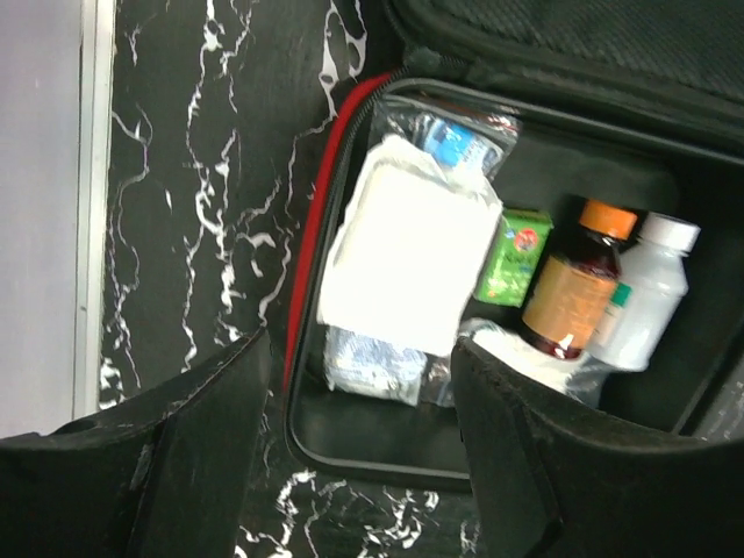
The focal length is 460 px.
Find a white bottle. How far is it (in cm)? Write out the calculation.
Location: (652, 287)
Endpoints: (619, 367), (673, 219)
Apparent size = √((673 - 619)² + (367 - 219)²) = 158 px
Actual size ≈ 10.0 cm
Depth = focal length · actual size / apparent size = 460 · 10.0 / 158 = 29.1 cm
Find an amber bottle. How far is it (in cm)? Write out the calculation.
Location: (579, 276)
Endpoints: (542, 351), (615, 207)
Apparent size = √((615 - 542)² + (351 - 207)²) = 161 px
Actual size ≈ 9.8 cm
Depth = focal length · actual size / apparent size = 460 · 9.8 / 161 = 28.0 cm
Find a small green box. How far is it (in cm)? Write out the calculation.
Location: (523, 231)
Endpoints: (497, 304), (530, 211)
Apparent size = √((530 - 497)² + (304 - 211)²) = 99 px
Actual size ≈ 6.2 cm
Depth = focal length · actual size / apparent size = 460 · 6.2 / 99 = 28.8 cm
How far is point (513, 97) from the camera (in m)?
0.199
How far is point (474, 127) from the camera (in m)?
0.263
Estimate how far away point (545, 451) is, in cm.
7.1
